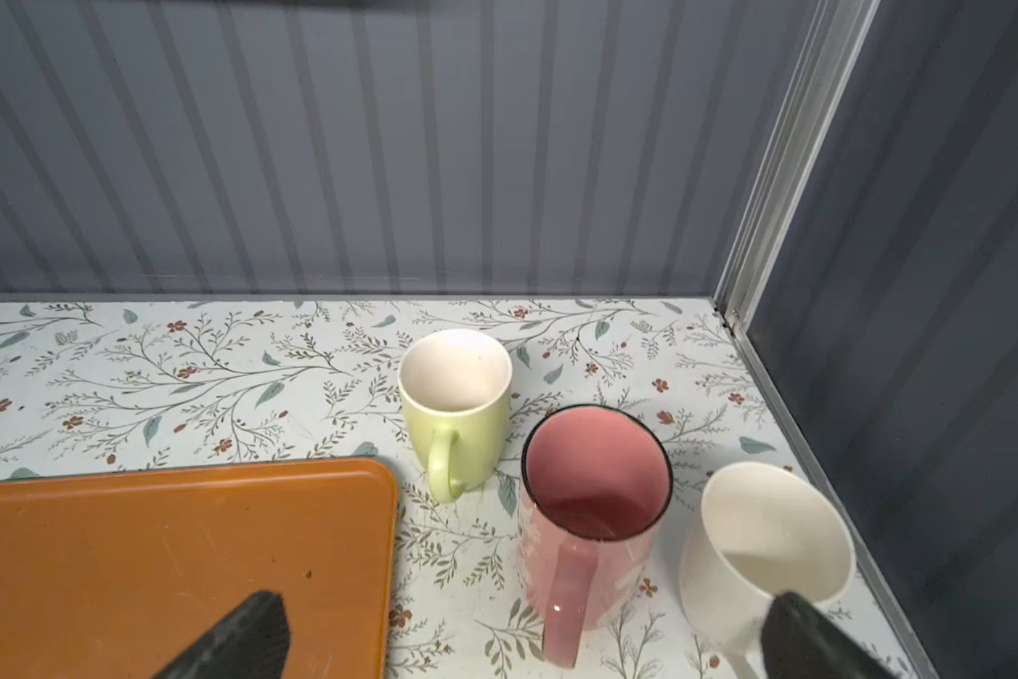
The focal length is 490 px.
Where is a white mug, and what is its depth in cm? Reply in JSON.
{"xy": [767, 544], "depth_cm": 33.0}
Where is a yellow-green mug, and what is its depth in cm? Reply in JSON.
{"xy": [458, 369], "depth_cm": 39.3}
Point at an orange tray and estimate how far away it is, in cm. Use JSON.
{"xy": [37, 590], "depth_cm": 32.1}
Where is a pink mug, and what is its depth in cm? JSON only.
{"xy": [598, 478], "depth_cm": 34.9}
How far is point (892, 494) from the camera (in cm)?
38.9
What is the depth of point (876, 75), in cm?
40.8
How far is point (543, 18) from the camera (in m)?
0.429
